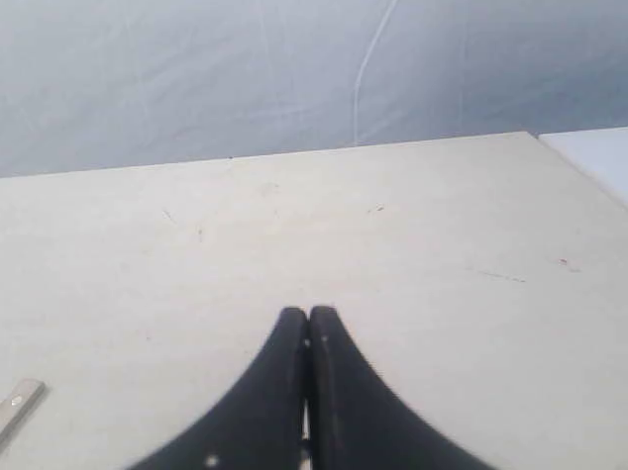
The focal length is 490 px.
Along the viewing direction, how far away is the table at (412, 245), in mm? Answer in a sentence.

The table at (412, 245) lies at roughly 483 millimeters from the camera.

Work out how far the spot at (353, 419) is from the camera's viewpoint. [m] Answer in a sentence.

From the viewpoint of this photo, the spot at (353, 419) is 0.072 meters away.

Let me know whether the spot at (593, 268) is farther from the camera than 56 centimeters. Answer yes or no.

No.

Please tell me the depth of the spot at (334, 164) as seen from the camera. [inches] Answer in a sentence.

The depth of the spot at (334, 164) is 25.7 inches.

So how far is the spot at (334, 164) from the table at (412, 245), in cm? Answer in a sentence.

The Euclidean distance from the spot at (334, 164) to the table at (412, 245) measures 21.2 centimeters.

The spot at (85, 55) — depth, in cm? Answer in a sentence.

The spot at (85, 55) lies at roughly 73.9 centimeters from the camera.

